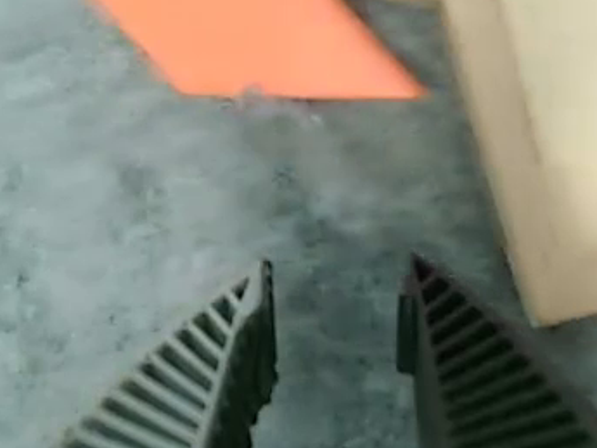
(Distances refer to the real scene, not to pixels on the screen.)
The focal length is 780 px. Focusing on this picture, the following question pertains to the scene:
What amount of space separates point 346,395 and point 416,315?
2.9 cm

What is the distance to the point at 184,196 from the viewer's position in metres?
0.149

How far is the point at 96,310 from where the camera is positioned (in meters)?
0.147

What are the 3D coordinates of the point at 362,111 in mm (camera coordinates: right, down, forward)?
(12, -22, 148)

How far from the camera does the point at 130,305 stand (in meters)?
0.147

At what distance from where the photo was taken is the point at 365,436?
138 mm

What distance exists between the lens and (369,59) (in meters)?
0.142

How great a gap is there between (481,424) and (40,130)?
0.104m

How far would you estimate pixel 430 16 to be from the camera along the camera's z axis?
151 millimetres

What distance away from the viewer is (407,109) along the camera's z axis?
0.485 ft

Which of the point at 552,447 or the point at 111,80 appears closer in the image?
the point at 552,447

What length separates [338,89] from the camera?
0.146 m

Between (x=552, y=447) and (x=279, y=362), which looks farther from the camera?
(x=279, y=362)

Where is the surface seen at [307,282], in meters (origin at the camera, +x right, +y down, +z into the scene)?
(0.002, 0.011, 0.144)

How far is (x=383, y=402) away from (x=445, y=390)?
1.65 inches

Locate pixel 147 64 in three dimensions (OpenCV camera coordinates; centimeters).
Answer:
(-2.9, -3.1, 15.5)

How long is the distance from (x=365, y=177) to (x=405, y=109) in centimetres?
1.5

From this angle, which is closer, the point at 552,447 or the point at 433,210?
the point at 552,447

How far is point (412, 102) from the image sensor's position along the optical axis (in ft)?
0.485

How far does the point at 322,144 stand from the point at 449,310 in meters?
0.046

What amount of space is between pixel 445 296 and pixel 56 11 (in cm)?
9.8
